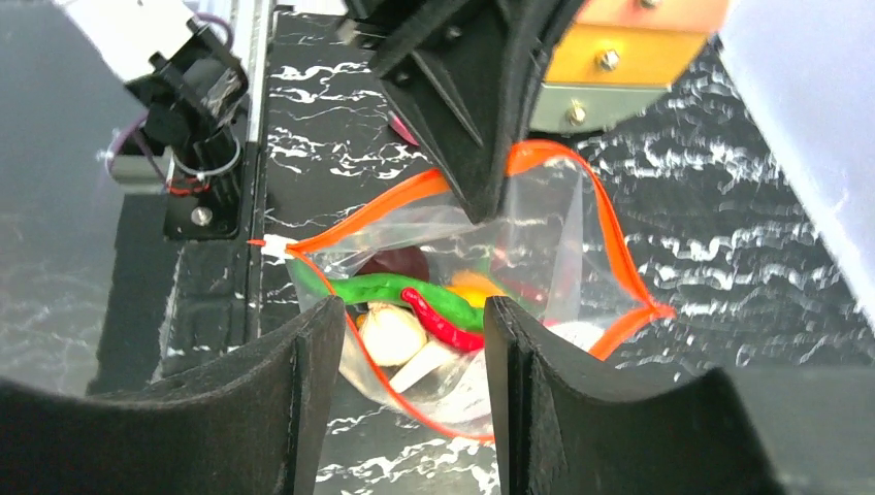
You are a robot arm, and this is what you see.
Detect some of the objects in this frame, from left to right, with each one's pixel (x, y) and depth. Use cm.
1. green chili pepper: [378, 287], 21.8 cm
2. dark red round vegetable: [410, 261], 22.7 cm
3. orange vegetable: [476, 297], 23.5 cm
4. orange vegetable: [479, 282], 23.3 cm
5. small drawer box: [586, 54], 45.1 cm
6. small drawer box: [601, 107], 52.9 cm

